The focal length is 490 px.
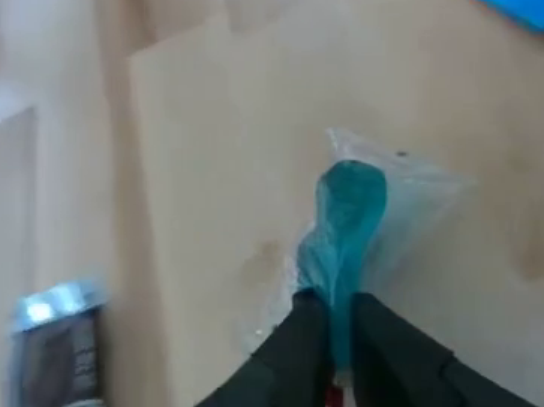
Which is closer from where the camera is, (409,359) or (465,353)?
(409,359)

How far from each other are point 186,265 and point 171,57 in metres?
0.092

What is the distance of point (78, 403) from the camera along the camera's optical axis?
0.118m

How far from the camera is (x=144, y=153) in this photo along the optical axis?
0.555 feet

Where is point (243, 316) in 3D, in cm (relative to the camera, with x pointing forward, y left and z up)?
(12.4, 0.7, -2.9)

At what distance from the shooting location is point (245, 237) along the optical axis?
0.137 metres

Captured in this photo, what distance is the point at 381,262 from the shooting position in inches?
4.65

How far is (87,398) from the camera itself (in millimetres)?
118

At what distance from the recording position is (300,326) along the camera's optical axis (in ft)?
0.279

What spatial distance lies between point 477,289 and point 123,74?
0.508 ft

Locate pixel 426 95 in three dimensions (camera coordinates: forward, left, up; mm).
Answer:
(139, -44, 31)

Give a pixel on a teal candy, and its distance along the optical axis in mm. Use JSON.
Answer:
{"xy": [351, 214], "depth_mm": 112}

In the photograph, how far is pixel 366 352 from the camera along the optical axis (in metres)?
0.081

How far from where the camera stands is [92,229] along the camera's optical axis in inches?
6.27

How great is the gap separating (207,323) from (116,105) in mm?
101

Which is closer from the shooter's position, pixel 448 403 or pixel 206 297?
pixel 448 403

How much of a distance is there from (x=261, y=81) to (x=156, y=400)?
0.105 meters
